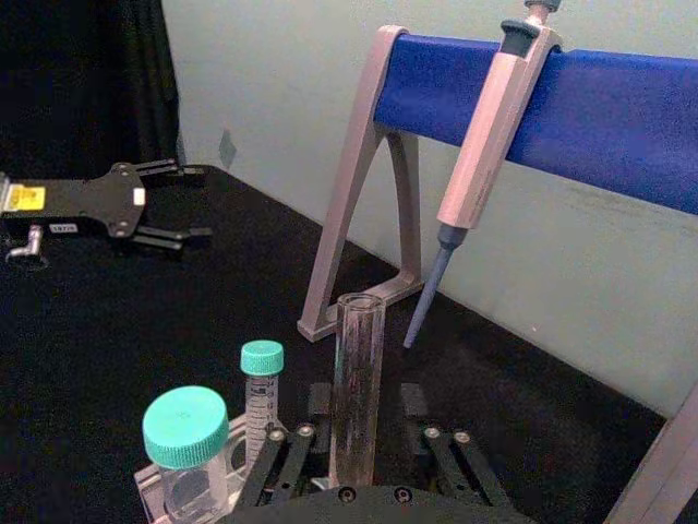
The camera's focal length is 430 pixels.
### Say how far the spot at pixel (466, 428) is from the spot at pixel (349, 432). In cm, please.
~21.2 centimeters

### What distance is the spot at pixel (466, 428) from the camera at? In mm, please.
~339 millimeters

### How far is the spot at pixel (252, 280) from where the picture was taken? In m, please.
~0.510 meters

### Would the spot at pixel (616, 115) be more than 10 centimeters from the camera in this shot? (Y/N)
Y

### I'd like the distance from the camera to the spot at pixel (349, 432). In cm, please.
~16.1 centimeters

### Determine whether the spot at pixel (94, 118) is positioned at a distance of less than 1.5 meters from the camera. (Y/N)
Y

